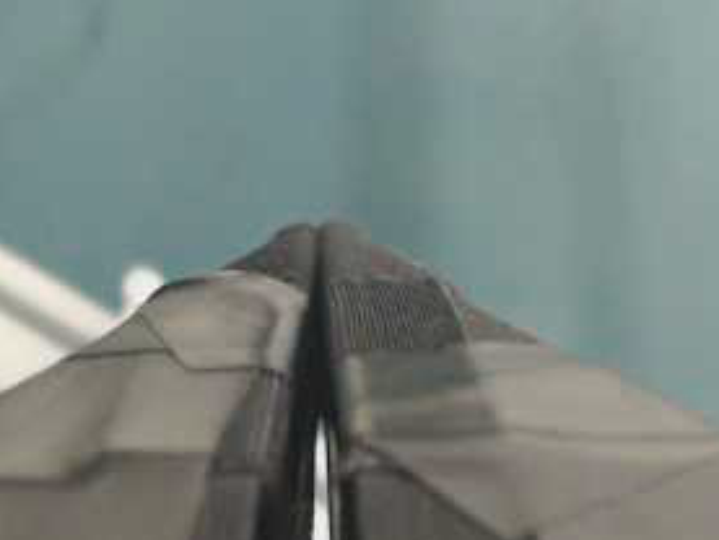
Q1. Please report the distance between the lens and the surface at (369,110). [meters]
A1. 0.577 meters

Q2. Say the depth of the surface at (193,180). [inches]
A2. 21.6 inches

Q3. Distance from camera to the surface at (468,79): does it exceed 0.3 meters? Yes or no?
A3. yes

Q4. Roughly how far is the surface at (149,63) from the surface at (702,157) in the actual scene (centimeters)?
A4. 19.7 centimeters

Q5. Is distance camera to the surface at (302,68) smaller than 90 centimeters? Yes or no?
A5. yes

